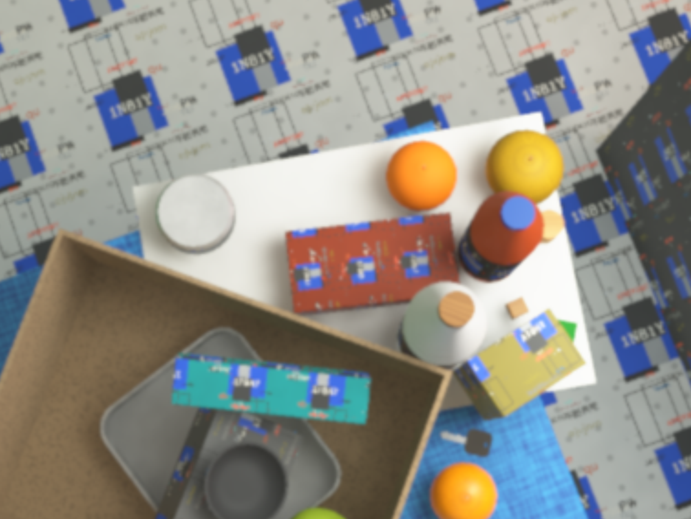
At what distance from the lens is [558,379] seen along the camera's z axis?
113.0 cm

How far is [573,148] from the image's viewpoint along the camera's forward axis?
200.8 centimetres

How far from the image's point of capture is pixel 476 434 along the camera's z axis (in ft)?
4.203

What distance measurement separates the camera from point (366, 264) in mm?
1271

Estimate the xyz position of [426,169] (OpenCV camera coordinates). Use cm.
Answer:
(8.5, -9.4, 125.5)

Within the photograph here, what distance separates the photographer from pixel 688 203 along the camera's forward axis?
5.473 ft

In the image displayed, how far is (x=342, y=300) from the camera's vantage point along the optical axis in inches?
49.78

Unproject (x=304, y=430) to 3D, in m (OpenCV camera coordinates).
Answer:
(-0.044, 0.184, 1.276)

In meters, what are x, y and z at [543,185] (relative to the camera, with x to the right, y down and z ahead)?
(0.206, -0.077, 1.257)

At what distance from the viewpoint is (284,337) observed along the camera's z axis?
129.5cm

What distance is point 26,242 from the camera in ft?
6.508

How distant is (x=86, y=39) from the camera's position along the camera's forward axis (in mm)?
2038
